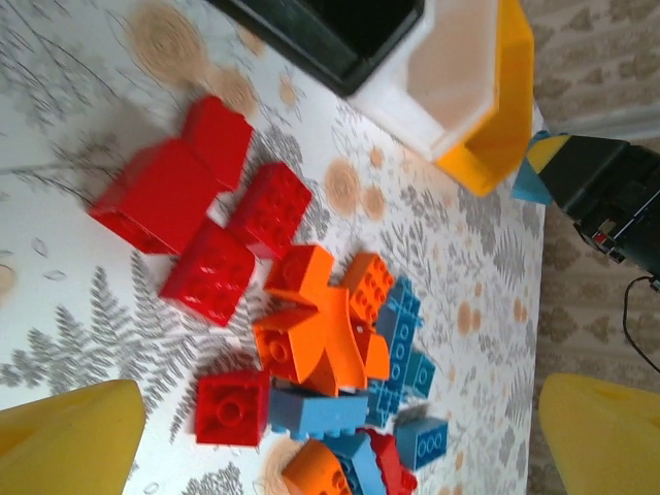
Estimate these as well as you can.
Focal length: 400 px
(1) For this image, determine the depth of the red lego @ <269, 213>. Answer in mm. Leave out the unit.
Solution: 220
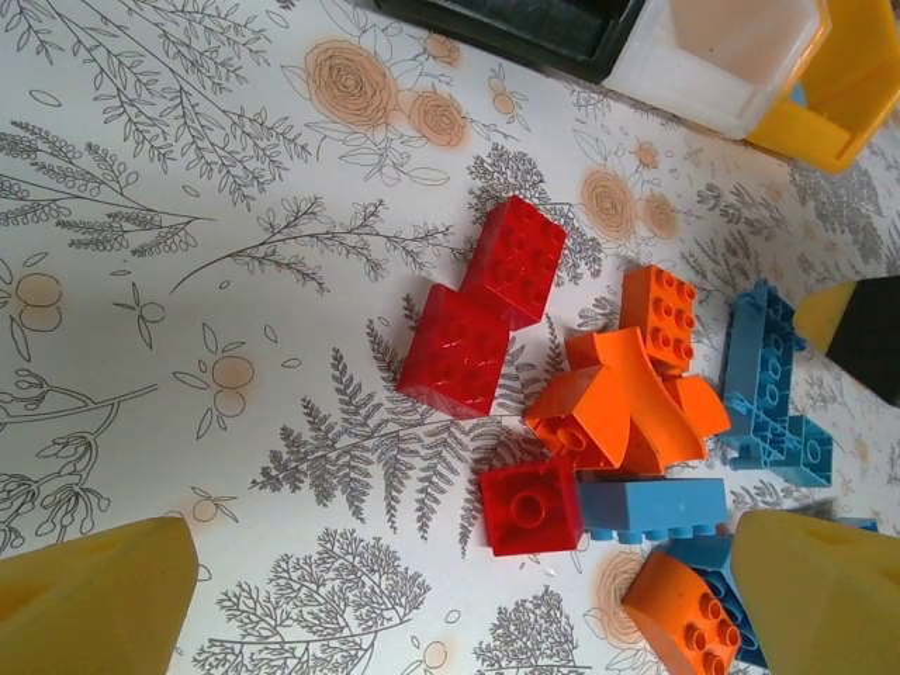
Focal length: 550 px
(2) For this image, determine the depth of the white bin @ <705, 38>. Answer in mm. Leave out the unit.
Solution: 334
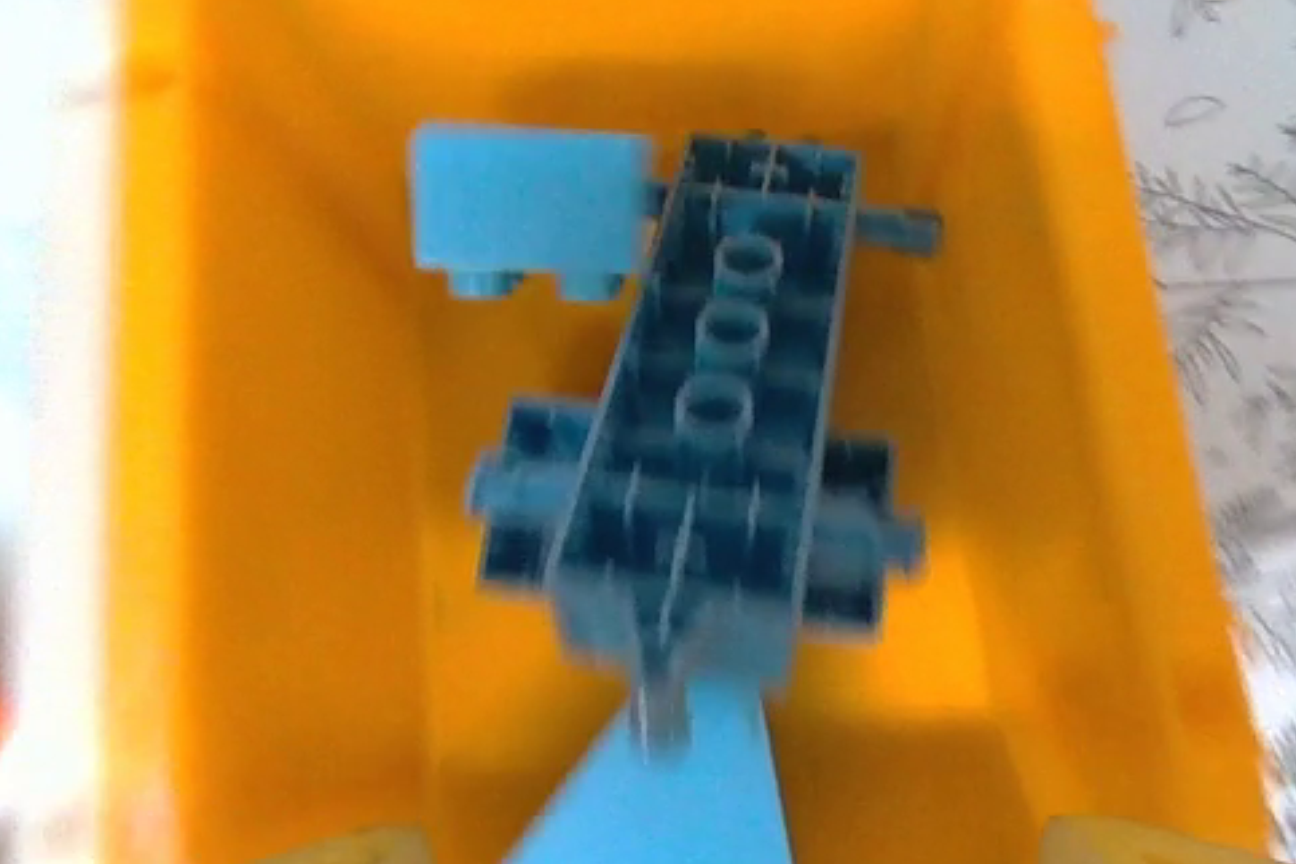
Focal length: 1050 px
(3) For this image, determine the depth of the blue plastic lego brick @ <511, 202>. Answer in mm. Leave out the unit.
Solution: 143
